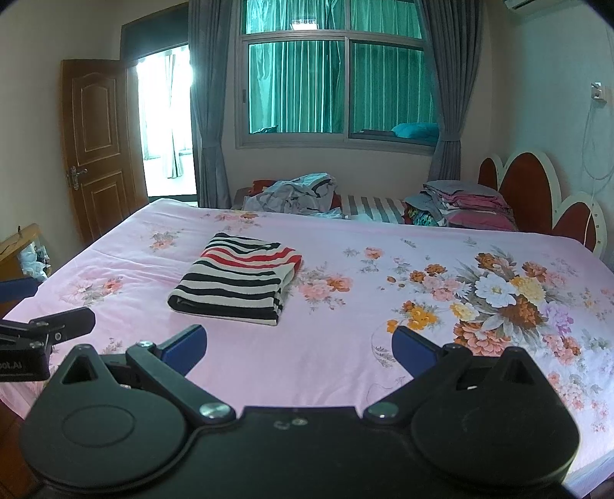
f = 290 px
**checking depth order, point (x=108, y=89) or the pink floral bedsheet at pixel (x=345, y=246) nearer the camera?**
the pink floral bedsheet at pixel (x=345, y=246)

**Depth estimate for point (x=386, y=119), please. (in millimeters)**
2288 millimeters

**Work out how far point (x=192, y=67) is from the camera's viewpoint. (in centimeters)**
173.2 centimeters

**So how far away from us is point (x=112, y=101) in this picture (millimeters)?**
1854 millimeters

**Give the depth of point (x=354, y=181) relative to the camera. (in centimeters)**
222.0 centimeters

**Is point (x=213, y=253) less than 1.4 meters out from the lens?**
yes

